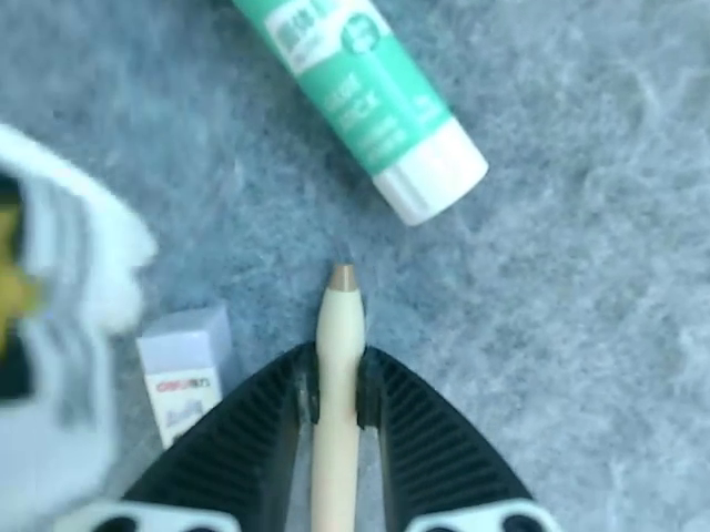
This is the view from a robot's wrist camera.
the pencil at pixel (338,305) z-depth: 114 mm
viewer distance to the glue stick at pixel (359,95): 90 mm
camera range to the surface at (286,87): 105 mm
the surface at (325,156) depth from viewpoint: 109 mm
